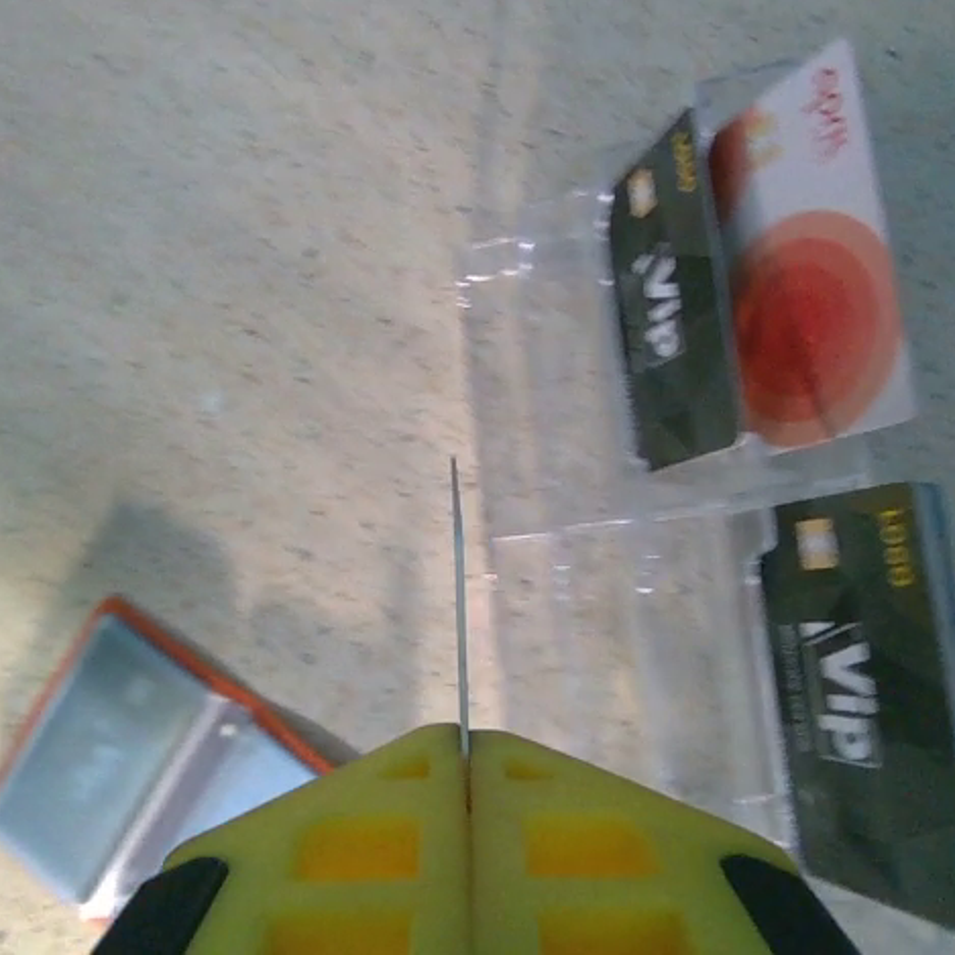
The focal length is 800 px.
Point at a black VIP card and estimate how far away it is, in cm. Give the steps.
Pixel: (896, 827)
Edge pixels: (841, 494), (911, 912)
Size in pixels = sqrt((911 - 841)^2 + (912 - 494)^2) = 424 px
Actual size: about 8.6 cm
Depth = focal length * actual size / size in pixels = 800 * 8.6 / 424 = 16.2 cm
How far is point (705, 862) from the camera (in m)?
0.062
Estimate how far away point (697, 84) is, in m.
0.290
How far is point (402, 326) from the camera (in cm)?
30.3
